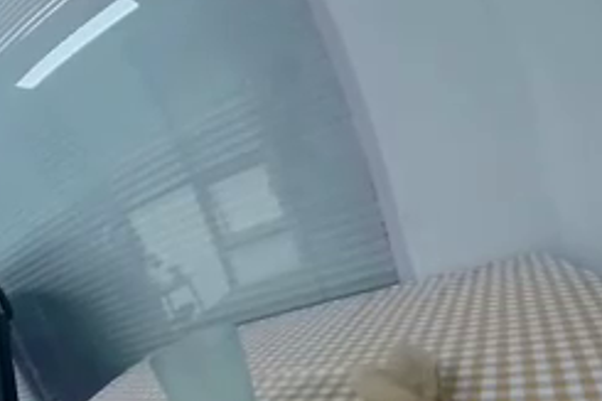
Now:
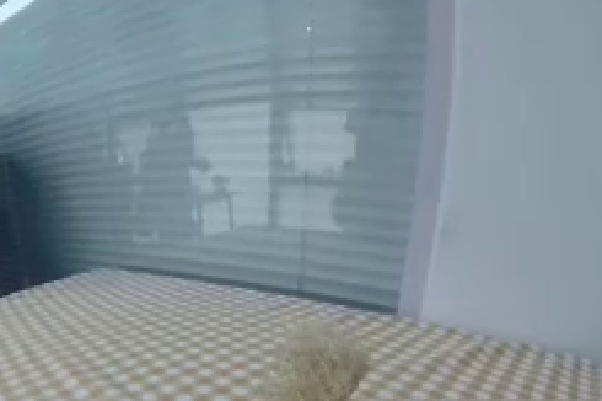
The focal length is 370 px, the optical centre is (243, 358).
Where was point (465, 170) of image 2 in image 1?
[402, 177]
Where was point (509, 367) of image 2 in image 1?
[483, 276]
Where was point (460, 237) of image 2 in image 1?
[417, 217]
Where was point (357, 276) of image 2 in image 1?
[362, 272]
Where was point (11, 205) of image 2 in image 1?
[49, 331]
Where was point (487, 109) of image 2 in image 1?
[400, 135]
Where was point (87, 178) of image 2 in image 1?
[123, 284]
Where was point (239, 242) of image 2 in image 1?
[269, 284]
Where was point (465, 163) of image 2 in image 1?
[400, 173]
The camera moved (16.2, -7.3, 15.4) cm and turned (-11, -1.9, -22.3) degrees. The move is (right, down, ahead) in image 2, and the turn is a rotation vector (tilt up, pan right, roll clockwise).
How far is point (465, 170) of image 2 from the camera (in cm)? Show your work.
Same point in image 1: (402, 177)
Lens distortion: too large to triangulate
Depth ≈ 33.8 cm
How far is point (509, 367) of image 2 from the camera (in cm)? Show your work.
Same point in image 1: (483, 276)
Lens distortion: too large to triangulate
Depth ≈ 31.6 cm
